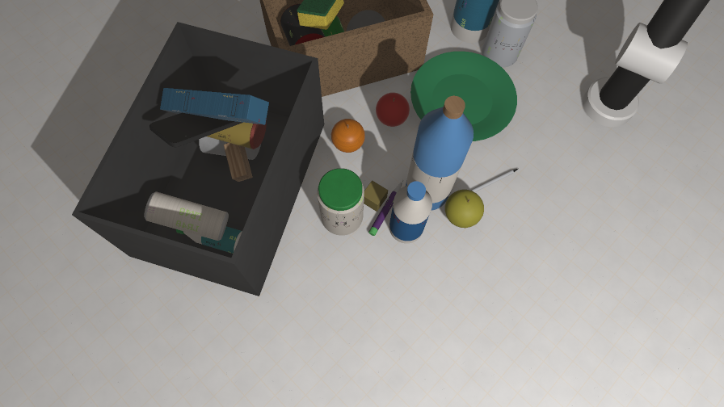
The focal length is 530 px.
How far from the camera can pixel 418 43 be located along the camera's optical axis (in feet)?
3.52

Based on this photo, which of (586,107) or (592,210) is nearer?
(592,210)

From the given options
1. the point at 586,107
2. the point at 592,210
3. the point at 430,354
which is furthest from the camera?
the point at 586,107

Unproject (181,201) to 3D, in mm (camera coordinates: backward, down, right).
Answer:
(-915, -4, -313)

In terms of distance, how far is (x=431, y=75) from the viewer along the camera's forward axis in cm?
114.3

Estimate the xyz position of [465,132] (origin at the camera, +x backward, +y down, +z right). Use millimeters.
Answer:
(-806, -109, 159)

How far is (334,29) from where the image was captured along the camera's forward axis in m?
1.12

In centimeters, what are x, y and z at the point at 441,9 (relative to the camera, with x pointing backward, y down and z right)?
(-122.6, -45.2, 18.5)

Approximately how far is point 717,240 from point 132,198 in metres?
1.10

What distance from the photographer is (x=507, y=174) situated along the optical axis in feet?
3.48

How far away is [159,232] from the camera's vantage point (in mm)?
1007

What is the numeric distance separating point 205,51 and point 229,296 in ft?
1.49

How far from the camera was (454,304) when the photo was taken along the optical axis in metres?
0.97

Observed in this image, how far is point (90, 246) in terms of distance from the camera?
99.8cm

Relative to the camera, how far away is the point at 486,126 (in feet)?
3.60

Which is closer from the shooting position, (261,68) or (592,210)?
(261,68)

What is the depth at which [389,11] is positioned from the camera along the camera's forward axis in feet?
3.99

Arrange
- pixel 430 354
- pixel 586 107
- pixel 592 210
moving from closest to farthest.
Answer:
1. pixel 430 354
2. pixel 592 210
3. pixel 586 107

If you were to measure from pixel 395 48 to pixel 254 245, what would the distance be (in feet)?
1.64

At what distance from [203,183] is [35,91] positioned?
0.44 meters

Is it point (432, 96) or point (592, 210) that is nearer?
point (592, 210)

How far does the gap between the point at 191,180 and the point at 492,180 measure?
0.60 meters

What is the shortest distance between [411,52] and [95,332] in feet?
2.65
